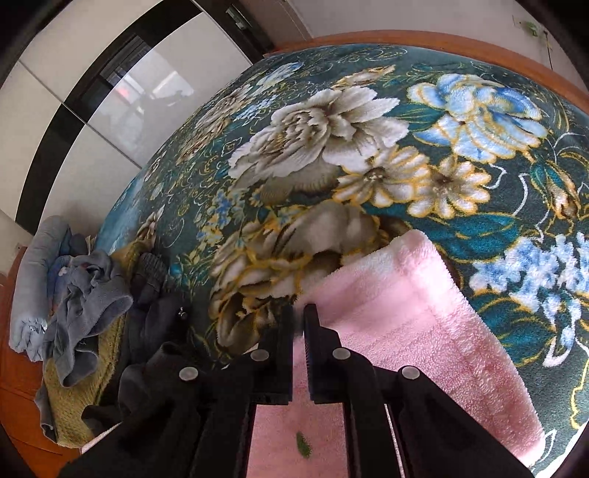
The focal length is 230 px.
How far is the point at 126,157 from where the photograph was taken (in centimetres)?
110.9

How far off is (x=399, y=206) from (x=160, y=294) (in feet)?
1.081

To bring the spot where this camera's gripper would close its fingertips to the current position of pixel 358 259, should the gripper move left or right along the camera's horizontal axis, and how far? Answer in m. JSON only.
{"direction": "right", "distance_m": 0.050}

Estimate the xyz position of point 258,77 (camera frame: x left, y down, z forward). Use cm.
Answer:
(12.9, -64.1, 63.3)

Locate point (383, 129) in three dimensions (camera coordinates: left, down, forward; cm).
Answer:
(-10.3, -14.1, 21.6)

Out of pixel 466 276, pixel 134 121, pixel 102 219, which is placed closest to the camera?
pixel 466 276

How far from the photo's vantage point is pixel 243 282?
22.2 cm

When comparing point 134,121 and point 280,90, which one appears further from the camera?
point 134,121

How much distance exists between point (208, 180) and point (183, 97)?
1.223m

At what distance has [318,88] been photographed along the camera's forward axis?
1.123ft

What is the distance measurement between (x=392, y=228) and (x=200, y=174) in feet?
1.309

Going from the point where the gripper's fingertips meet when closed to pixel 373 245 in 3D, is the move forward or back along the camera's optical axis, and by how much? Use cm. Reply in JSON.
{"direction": "forward", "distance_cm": 4.1}

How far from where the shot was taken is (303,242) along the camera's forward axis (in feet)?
0.679

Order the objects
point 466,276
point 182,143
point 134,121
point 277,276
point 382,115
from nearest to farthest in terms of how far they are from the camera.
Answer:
1. point 466,276
2. point 277,276
3. point 382,115
4. point 182,143
5. point 134,121

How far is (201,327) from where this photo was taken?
0.227m

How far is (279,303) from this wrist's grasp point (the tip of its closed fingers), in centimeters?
6.2

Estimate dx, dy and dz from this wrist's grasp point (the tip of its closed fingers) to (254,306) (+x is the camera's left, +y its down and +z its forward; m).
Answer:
(0.037, 0.013, 0.072)

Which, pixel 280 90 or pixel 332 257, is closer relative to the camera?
pixel 332 257

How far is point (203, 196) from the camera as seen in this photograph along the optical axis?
35.9 cm

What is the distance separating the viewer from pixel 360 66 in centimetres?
31.7

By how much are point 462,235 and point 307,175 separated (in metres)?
0.175

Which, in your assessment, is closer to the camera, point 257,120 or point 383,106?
point 383,106

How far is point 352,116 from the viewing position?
25.5 centimetres

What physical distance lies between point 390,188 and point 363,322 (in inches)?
4.79

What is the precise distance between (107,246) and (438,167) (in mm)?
1104

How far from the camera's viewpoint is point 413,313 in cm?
12.2

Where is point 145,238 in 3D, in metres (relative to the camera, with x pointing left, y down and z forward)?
(0.347, -0.032, 0.446)
